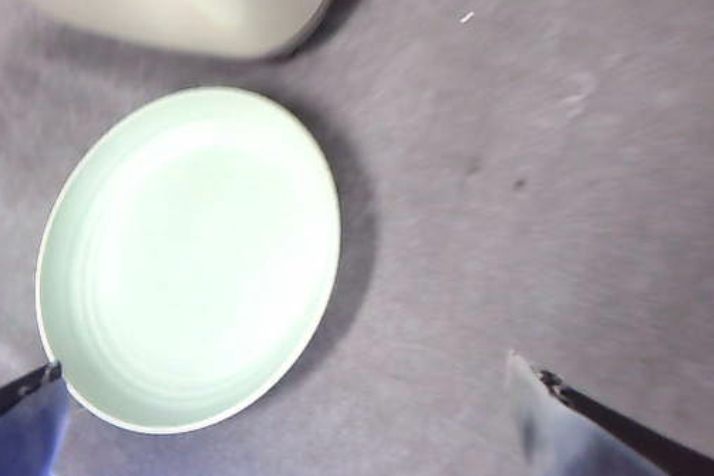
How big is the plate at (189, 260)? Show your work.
Physical size ≈ 19.6 cm
Edges: (108, 420), (268, 100)
Size in pixels = √((268 − 108)² + (420 − 100)²) = 358 px
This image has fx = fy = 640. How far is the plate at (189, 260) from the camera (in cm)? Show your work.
Distance from the camera = focal length × physical size ÷ size in pixels = 640 × 19.6 ÷ 358 = 35.0 cm
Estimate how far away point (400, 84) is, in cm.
35.1
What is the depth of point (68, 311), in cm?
40.0
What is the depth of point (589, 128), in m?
0.302
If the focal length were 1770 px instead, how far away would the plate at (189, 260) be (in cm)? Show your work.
Distance from the camera = focal length × physical size ÷ size in pixels = 1770 × 19.6 ÷ 358 = 96.9 cm
